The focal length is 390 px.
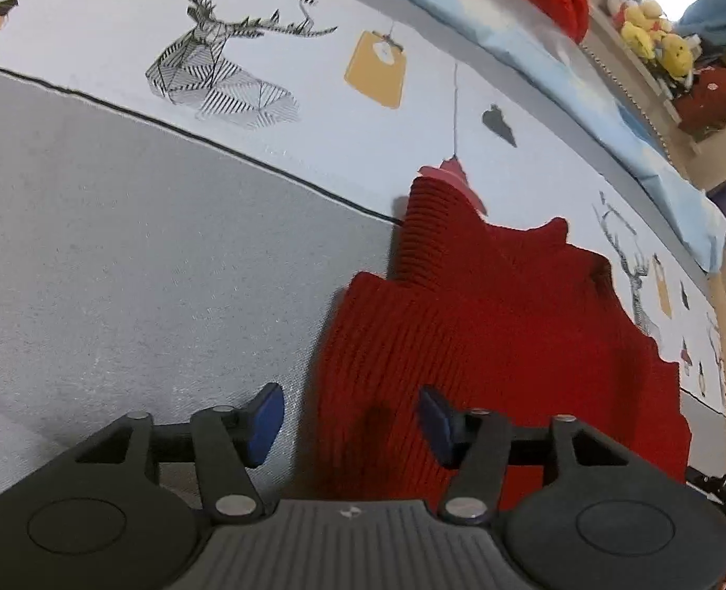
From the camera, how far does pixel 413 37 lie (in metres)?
0.422

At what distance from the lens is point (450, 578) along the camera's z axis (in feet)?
0.144

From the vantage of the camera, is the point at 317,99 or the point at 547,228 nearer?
the point at 317,99

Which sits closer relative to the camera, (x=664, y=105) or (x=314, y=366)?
(x=314, y=366)

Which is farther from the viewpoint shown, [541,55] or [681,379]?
[541,55]

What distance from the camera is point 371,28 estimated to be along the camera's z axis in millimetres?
384

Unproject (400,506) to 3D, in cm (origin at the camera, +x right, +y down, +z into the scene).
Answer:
(0.7, 3.7, 6.1)

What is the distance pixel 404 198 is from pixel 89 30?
0.319m

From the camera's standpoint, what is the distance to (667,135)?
3.837 ft

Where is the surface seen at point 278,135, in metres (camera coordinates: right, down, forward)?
(-0.062, -0.118, 0.269)

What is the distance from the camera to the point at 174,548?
0.046 metres

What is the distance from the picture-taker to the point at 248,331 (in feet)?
0.704

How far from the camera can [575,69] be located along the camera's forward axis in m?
0.673

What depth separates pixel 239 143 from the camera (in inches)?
9.89

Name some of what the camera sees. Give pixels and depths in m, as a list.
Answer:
- grey bedspread (103, 262): 0.184 m

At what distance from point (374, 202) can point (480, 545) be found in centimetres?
26.4

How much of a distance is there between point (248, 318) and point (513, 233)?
241mm

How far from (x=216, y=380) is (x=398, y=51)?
0.400 metres
